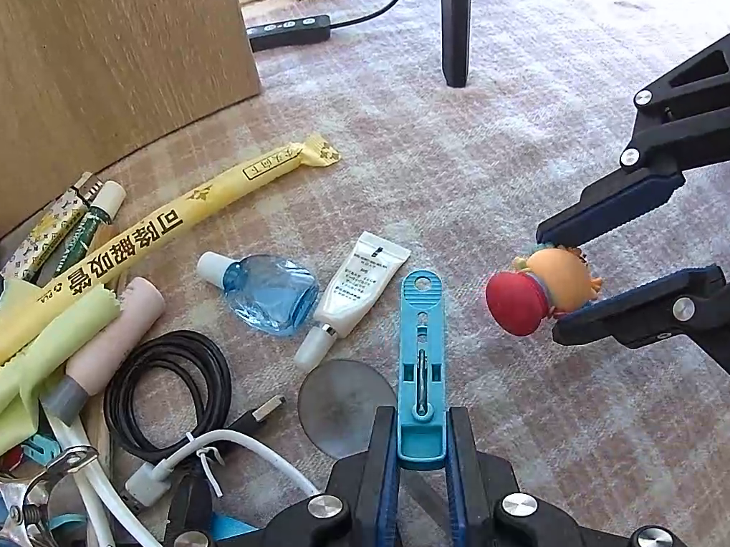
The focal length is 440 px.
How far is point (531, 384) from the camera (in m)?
0.174
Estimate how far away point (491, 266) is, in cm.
19.4
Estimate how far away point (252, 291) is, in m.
0.169
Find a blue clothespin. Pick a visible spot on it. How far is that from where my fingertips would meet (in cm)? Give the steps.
Where the fingertips would meet: pixel (422, 418), depth ~ 13.1 cm
Blue clothespin: pixel (420, 305), depth ~ 12.3 cm
Ahead = object depth - fingertip depth = 12.3 - 13.1 = -0.8 cm
Right of the fingertips ~ -0.1 cm
Down from the fingertips ~ -3.4 cm
Total distance = sqrt(ahead**2 + right**2 + down**2) = sqrt((-0.8)**2 + (-0.1)**2 + (-3.4)**2) = 3.5 cm
